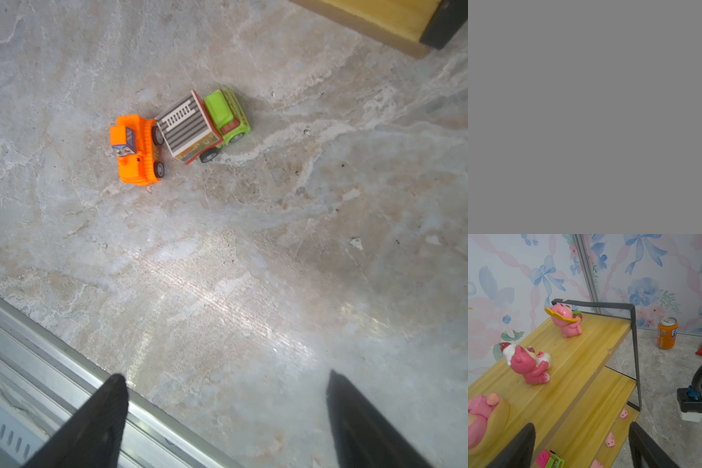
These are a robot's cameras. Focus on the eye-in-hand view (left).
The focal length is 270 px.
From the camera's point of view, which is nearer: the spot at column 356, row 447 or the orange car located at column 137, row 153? The nearer one is the spot at column 356, row 447.
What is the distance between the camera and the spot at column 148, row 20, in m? 0.199 meters or so.
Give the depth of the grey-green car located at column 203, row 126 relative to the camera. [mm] The grey-green car located at column 203, row 126 sits about 158 millimeters away.
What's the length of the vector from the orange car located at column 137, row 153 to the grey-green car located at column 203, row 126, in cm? approx 5.6 centimeters
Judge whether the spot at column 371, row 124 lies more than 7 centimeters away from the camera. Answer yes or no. Yes
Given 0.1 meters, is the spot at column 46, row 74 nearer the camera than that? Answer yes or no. No
